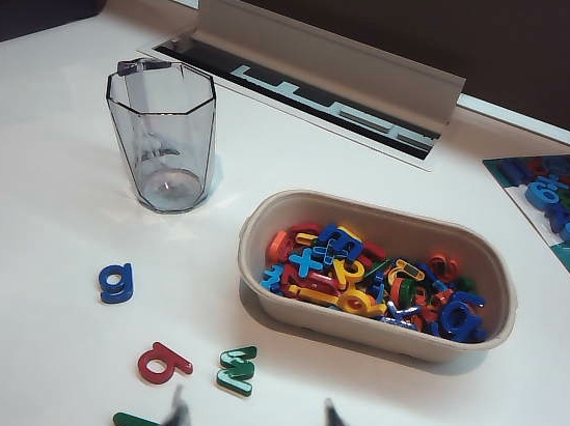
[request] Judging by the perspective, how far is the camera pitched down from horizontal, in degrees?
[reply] 43 deg
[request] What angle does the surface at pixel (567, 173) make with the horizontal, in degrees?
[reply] 5 deg
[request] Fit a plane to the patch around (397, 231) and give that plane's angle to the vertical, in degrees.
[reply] 12 deg
